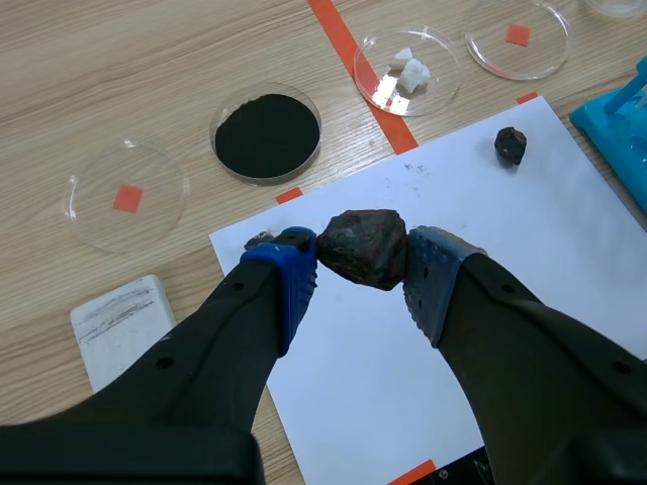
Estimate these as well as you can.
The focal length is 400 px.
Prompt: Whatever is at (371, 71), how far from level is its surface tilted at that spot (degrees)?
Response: 1°.

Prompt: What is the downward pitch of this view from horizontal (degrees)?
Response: 71°.

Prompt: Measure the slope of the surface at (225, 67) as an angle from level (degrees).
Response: 0°.

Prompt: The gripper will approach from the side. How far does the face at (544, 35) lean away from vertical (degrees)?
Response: 89°.

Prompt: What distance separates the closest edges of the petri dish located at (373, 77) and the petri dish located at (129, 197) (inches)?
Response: 6.3 in.

